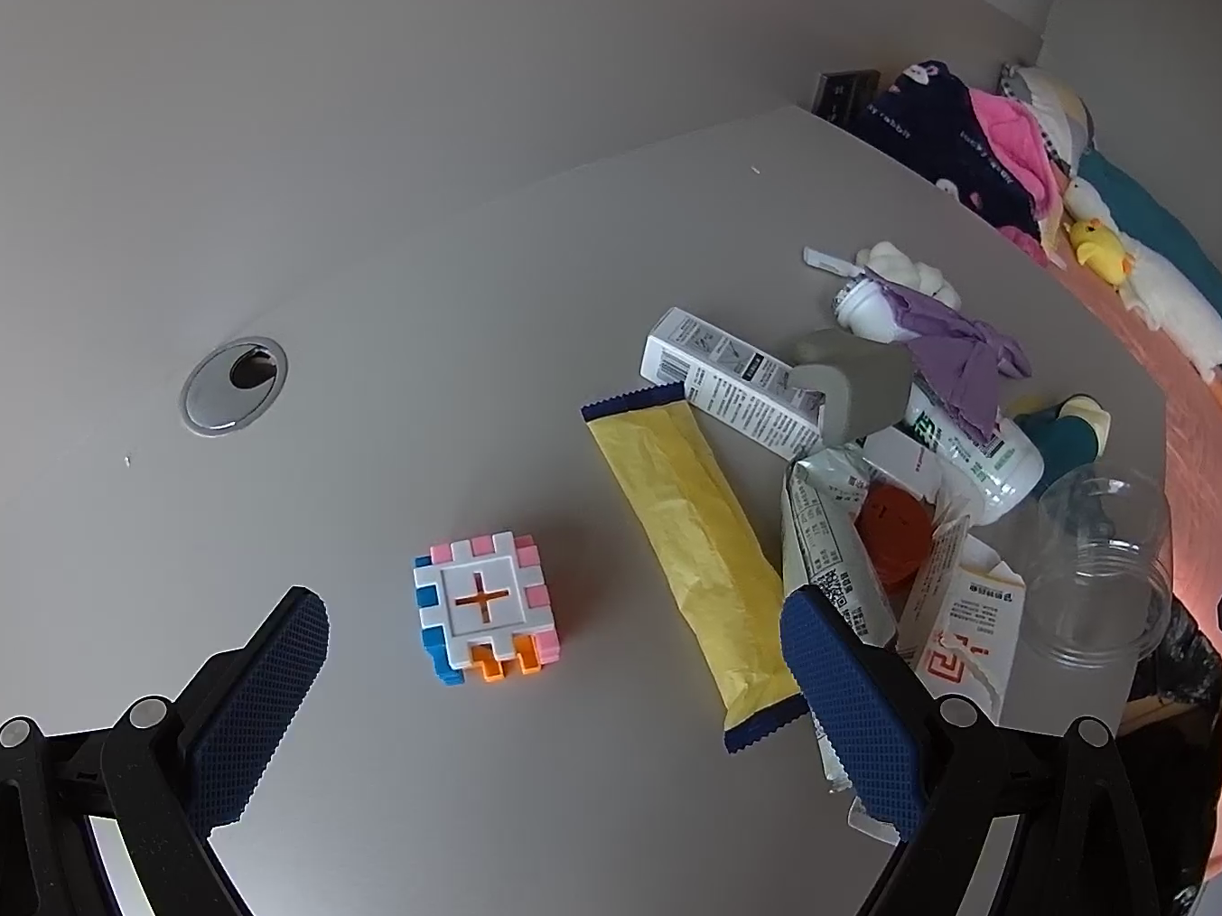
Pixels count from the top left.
Q: Exceeds 6 cm in width: the small multicoloured block cube? True or false?
A: False.
